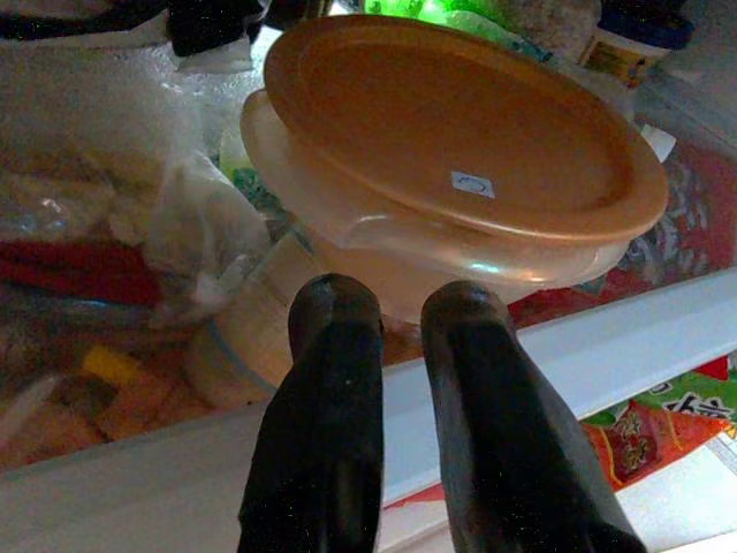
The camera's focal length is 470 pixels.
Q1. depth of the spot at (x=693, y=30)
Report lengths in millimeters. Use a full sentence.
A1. The spot at (x=693, y=30) has a depth from the camera of 385 millimeters.

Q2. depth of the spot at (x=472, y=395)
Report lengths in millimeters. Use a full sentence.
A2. The spot at (x=472, y=395) has a depth from the camera of 67 millimeters.

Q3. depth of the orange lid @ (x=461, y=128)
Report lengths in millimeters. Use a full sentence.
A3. The orange lid @ (x=461, y=128) has a depth from the camera of 164 millimeters.

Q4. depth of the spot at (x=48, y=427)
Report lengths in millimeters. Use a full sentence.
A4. The spot at (x=48, y=427) has a depth from the camera of 255 millimeters.

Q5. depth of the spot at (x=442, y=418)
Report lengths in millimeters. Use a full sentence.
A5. The spot at (x=442, y=418) has a depth from the camera of 75 millimeters.

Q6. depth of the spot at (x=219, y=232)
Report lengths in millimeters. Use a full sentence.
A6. The spot at (x=219, y=232) has a depth from the camera of 311 millimeters.

